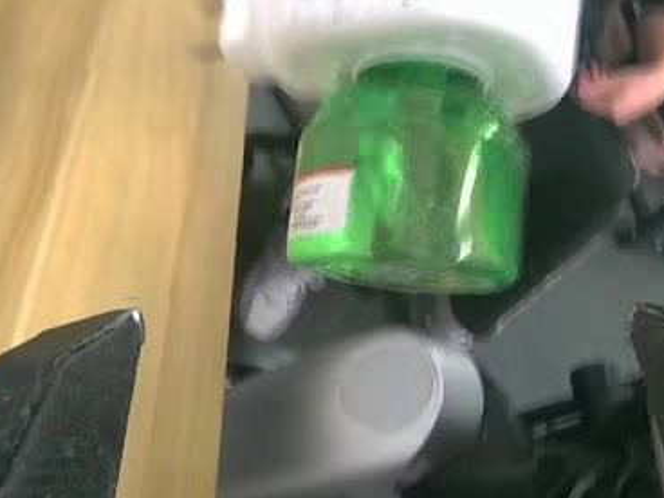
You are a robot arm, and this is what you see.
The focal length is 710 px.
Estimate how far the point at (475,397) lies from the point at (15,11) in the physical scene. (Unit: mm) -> 345 mm
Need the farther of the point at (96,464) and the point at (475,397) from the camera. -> the point at (475,397)
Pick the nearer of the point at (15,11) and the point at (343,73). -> the point at (343,73)
